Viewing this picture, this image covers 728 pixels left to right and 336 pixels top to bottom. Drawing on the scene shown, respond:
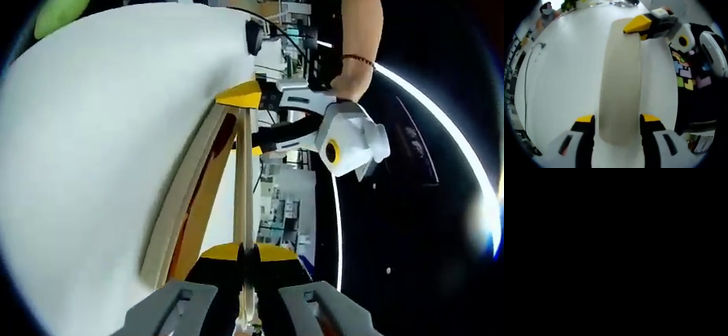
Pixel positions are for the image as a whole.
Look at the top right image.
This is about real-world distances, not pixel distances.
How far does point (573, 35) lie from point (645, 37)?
269mm

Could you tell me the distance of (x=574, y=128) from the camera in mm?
61

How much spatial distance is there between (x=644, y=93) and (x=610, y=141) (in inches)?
4.51

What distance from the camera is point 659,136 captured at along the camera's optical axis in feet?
0.155

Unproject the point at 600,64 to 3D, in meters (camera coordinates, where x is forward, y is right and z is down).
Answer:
(0.164, -0.041, -0.043)

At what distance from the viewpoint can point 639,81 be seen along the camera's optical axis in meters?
0.092

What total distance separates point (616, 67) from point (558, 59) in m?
0.209

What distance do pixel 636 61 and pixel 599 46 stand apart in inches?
5.41

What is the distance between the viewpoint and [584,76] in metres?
0.154

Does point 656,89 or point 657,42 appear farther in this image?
point 657,42

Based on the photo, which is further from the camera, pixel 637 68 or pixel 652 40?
pixel 652 40

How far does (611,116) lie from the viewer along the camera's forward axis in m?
0.094

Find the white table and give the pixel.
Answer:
[563,80]

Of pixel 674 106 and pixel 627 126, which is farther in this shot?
pixel 674 106

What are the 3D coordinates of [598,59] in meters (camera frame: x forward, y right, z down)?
(0.169, -0.050, -0.058)

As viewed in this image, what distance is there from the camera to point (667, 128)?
0.124m

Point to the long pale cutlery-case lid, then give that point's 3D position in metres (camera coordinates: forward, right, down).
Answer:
[619, 80], at (0.099, 0.002, -0.003)

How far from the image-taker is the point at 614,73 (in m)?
0.104

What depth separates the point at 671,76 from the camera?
0.543 ft
